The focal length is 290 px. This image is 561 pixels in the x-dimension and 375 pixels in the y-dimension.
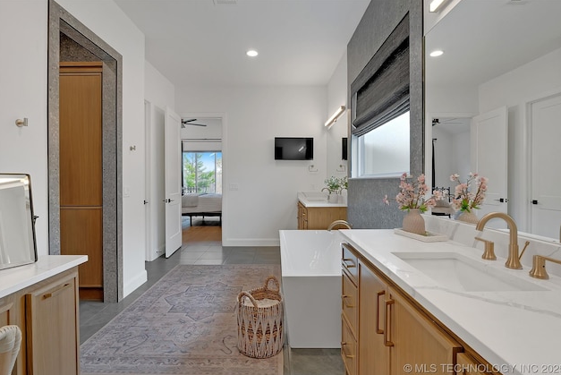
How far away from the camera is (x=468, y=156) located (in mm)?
1341

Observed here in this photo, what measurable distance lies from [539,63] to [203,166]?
9729 millimetres

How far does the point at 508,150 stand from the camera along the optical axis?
111cm

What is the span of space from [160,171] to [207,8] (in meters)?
2.61

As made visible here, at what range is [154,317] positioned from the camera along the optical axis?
8.03 feet

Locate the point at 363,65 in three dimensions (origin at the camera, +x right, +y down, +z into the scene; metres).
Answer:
(0.84, -1.23, 2.88)

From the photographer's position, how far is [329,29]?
10.4 ft

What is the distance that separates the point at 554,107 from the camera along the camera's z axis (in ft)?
3.03

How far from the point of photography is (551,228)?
946 millimetres

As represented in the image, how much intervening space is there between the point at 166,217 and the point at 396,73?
11.9ft

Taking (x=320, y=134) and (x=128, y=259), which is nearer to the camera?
(x=128, y=259)

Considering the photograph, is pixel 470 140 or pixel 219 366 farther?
pixel 219 366

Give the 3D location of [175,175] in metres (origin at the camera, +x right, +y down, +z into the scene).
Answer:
(-1.72, -0.19, 4.70)

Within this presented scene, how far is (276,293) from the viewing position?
6.96ft

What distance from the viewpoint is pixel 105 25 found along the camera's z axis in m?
2.57

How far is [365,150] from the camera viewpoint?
311cm

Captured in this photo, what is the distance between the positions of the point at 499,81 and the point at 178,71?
14.0ft

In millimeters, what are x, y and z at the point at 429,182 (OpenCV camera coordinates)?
(872, -32, 1673)

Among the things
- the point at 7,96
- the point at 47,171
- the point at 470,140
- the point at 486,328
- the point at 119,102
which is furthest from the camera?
the point at 119,102

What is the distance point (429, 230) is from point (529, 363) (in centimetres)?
134

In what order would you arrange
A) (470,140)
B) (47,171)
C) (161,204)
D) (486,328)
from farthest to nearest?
(161,204), (47,171), (470,140), (486,328)

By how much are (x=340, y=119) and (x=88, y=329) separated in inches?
143

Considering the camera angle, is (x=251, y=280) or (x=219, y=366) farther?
(x=251, y=280)
